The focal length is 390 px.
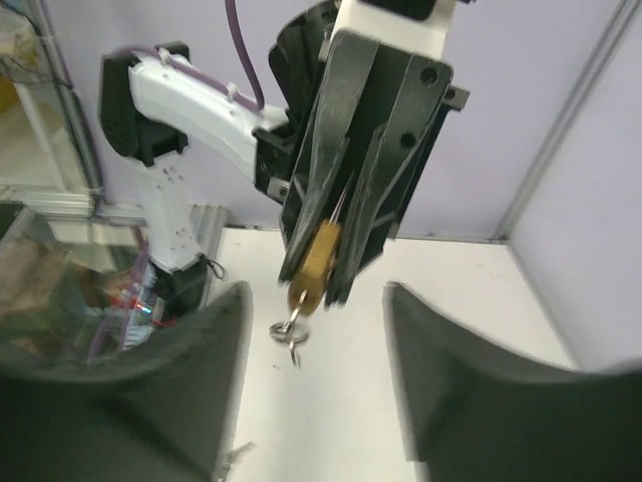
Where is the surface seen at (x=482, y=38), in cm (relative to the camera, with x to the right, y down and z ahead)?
(29.8, -38.3, 72.3)

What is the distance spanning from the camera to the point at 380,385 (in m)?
0.658

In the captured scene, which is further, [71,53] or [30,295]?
[30,295]

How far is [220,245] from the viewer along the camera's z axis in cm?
86.1

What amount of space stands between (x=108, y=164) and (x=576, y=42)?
99.0 cm

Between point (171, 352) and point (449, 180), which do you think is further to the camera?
point (449, 180)

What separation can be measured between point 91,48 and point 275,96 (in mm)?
339

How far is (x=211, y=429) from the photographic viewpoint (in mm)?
113

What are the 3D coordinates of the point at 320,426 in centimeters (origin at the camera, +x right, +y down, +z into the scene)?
(-0.3, 27.9, 59.6)

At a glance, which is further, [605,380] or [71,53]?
[71,53]

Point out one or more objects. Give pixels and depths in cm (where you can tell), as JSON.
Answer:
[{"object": "white table", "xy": [331, 423], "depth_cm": 60.2}, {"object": "key", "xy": [292, 336]}, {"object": "brass padlock", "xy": [321, 256], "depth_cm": 14.0}]

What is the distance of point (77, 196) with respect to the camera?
0.901 meters

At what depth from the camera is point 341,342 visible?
27.98 inches

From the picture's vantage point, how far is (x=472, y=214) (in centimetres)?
102.0

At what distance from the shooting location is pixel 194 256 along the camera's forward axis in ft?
2.073

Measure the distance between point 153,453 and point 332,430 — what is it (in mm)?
575

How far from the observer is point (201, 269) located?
2.166ft

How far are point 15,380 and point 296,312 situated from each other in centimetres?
10.3
